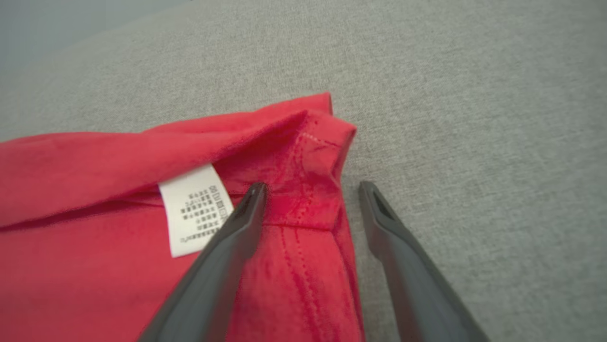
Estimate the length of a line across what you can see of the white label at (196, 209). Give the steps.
True size ~ 2.9 cm
Edges: (167, 221), (229, 197)
Size in the image = sqrt((229 - 167)**2 + (221 - 197)**2) = 66 px
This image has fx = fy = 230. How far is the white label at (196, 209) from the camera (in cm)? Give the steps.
Distance from the camera = focal length * true size / size in the image = 230 * 2.9 / 66 = 10.1 cm
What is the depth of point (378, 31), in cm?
14.7
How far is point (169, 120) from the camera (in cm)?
14.2
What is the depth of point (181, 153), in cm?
11.2
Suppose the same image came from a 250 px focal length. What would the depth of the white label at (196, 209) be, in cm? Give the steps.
Distance from the camera = focal length * true size / size in the image = 250 * 2.9 / 66 = 11.0 cm
